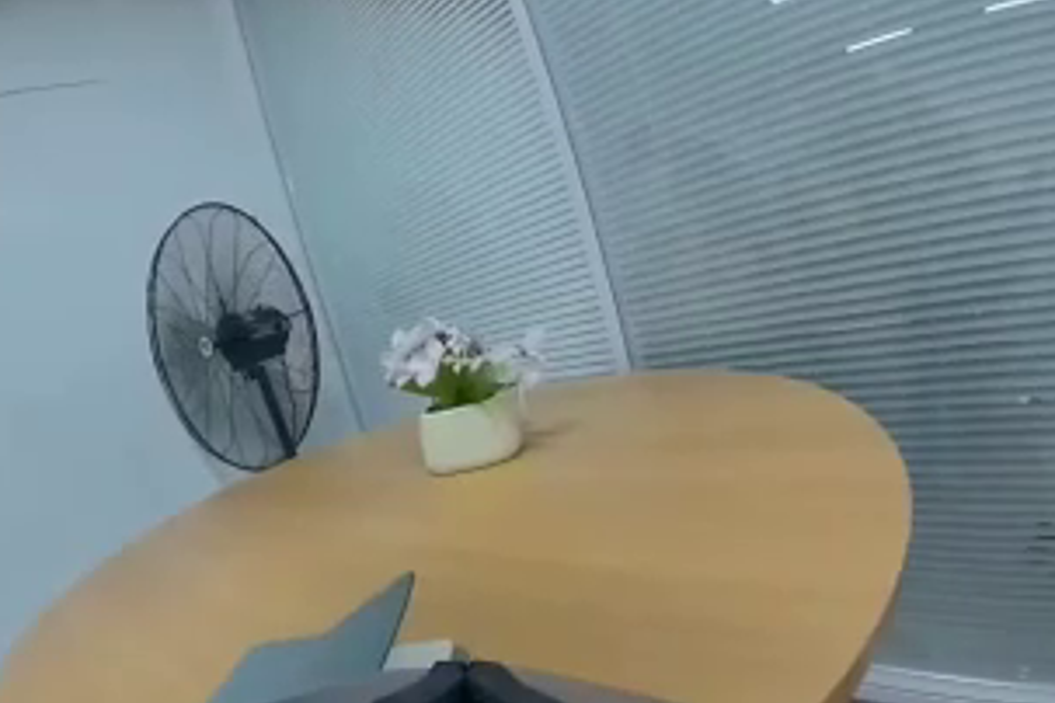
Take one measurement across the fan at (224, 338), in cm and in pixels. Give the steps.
Physical size ≈ 46.9 cm
Opposite edges: (154, 356), (312, 316)
Apparent size = sqrt((312 - 154)^2 + (356 - 316)^2) = 163 px
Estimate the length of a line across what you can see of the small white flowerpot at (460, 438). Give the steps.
Physical size ≈ 12.1 cm
Opposite edges: (424, 448), (521, 422)
Apparent size = sqrt((521 - 424)^2 + (448 - 422)^2) = 100 px
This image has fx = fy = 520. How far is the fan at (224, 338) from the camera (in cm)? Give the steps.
Distance from the camera = focal length * physical size / apparent size = 520 * 46.9 / 163 = 149.6 cm
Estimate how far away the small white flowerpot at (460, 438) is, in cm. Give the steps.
Distance from the camera = focal length * physical size / apparent size = 520 * 12.1 / 100 = 62.9 cm
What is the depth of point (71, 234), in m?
1.412
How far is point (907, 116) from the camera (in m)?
0.550
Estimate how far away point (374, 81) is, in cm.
123.5
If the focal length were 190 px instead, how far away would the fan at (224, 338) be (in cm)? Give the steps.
Distance from the camera = focal length * physical size / apparent size = 190 * 46.9 / 163 = 54.7 cm
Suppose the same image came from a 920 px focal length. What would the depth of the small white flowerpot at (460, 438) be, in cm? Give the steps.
Distance from the camera = focal length * physical size / apparent size = 920 * 12.1 / 100 = 111.3 cm
